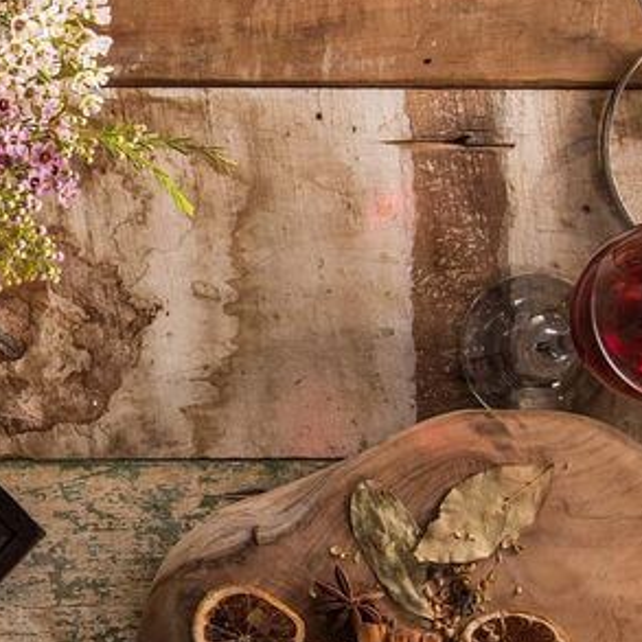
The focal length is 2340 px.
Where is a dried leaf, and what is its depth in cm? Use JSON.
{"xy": [485, 513], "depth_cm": 102.5}
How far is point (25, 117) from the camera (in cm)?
98.6
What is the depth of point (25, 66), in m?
0.971
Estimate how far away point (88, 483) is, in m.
1.096
